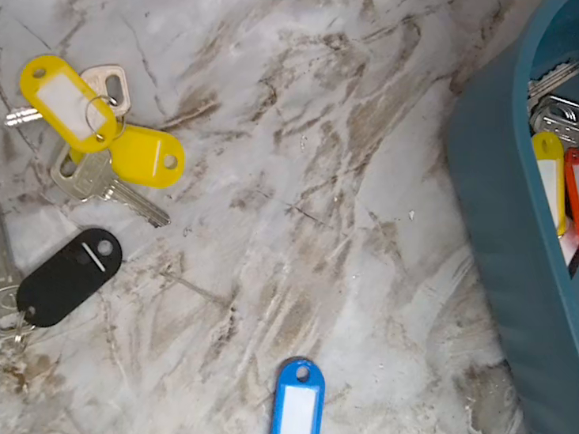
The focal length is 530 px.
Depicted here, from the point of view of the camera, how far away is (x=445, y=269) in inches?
10.12

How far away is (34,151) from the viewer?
0.215 meters

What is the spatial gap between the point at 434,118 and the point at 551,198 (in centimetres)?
6.1

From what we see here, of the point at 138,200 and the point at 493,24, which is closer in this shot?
the point at 138,200

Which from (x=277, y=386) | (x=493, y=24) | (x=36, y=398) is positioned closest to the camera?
(x=36, y=398)

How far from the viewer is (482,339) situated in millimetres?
259

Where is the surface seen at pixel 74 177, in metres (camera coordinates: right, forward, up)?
(-0.090, 0.214, 0.015)

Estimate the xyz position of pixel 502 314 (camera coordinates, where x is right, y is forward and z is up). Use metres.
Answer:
(0.091, 0.246, -0.041)

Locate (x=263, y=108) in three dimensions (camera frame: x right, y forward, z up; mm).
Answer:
(-13, 241, 44)

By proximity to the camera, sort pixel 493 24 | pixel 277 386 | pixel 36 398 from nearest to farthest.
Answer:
pixel 36 398, pixel 277 386, pixel 493 24

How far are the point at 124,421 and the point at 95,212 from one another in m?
0.085

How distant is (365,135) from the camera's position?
252 mm

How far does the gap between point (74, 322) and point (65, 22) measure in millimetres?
119

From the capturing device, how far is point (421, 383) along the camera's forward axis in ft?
0.819

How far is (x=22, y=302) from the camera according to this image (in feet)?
0.668

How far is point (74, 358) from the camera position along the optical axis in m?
0.211

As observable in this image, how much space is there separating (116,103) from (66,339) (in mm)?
95

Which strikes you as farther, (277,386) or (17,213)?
(277,386)

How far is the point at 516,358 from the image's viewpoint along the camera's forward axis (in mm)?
245

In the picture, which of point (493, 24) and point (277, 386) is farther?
point (493, 24)

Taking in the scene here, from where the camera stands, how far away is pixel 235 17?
9.50 inches

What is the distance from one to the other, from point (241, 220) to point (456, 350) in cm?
11.4

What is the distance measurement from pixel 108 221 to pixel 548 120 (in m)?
0.204
